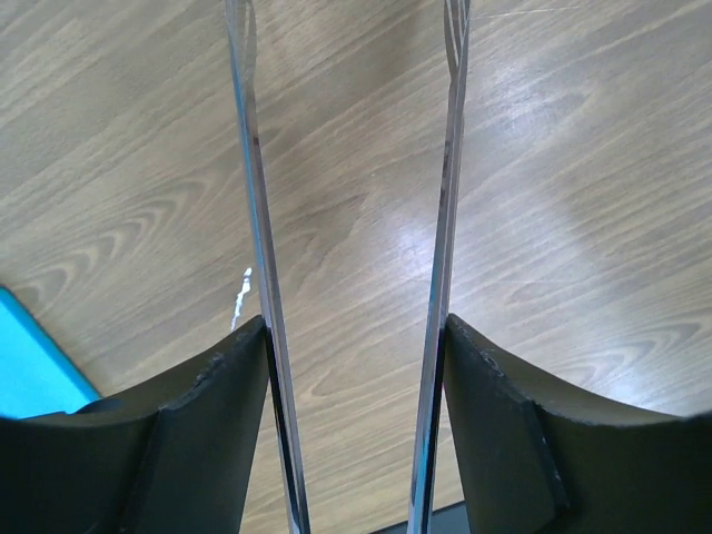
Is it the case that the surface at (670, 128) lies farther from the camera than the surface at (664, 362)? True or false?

false

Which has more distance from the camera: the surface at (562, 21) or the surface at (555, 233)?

the surface at (555, 233)

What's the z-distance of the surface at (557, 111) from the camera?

about 0.243 m

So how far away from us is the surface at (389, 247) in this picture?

about 0.275 m

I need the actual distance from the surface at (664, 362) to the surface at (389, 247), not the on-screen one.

about 0.205 m

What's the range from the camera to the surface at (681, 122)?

about 0.243 m

